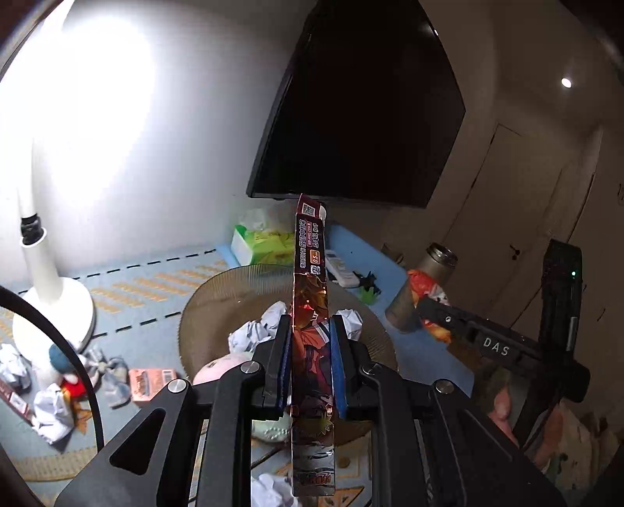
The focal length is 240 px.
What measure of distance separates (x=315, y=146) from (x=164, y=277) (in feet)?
1.084

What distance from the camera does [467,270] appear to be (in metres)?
2.088

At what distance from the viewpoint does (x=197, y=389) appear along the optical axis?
69 millimetres

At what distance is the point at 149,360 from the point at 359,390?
0.919 feet

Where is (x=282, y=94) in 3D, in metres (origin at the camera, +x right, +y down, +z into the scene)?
(-0.036, -0.221, 0.263)

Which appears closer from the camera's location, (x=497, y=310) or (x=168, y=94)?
(x=168, y=94)

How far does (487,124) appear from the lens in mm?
1453

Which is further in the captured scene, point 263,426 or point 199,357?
point 199,357

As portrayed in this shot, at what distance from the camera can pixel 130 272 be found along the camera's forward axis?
324mm

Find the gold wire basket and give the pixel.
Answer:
[218,307]

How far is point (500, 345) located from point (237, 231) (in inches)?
17.73

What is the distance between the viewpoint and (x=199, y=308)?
266mm

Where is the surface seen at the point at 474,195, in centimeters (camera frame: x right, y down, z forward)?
(161.9, -63.4, 189.7)

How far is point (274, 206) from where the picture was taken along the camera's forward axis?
0.476 metres

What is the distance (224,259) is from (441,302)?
0.391 m

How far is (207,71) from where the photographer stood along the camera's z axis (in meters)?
0.246

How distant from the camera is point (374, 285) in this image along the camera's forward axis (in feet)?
1.813

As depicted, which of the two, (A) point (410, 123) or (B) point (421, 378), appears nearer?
(B) point (421, 378)

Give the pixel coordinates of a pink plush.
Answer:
(212, 370)
